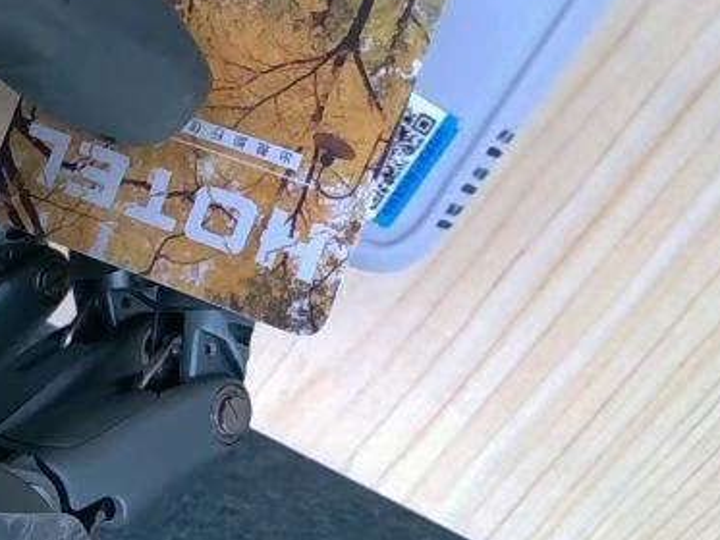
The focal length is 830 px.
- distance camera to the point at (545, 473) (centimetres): 22.1
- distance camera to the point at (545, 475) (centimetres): 22.1
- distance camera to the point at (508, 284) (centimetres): 19.8
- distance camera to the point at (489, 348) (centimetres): 20.5
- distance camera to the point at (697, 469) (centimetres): 22.5
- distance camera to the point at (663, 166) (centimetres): 19.2
